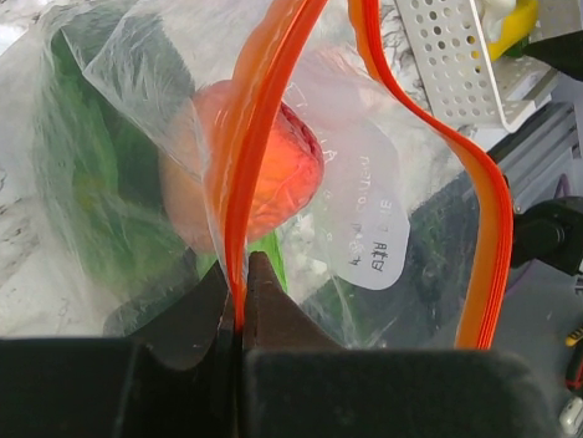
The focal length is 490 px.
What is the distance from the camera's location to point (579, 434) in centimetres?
90.2

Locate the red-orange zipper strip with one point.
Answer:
(269,108)

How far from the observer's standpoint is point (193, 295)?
10.2 cm

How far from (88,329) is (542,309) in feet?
2.212

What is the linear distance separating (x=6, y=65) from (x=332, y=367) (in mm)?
314

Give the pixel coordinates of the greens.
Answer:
(101, 177)

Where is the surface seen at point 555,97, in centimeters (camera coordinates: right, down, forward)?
(38.5, -17.8, 72.2)

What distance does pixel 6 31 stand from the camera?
0.274 meters

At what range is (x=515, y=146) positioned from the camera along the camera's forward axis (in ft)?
2.178

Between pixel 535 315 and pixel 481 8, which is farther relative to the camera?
pixel 535 315

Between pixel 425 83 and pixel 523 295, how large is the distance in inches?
14.49

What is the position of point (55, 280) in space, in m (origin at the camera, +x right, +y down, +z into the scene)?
(-0.154, 0.040, 0.309)

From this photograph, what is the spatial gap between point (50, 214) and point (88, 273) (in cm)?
4.5

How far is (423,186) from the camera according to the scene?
0.528 metres

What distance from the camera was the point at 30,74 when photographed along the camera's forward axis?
0.936 feet

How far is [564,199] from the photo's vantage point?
53.0 centimetres

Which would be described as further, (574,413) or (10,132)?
(574,413)

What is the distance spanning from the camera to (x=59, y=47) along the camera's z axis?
280mm
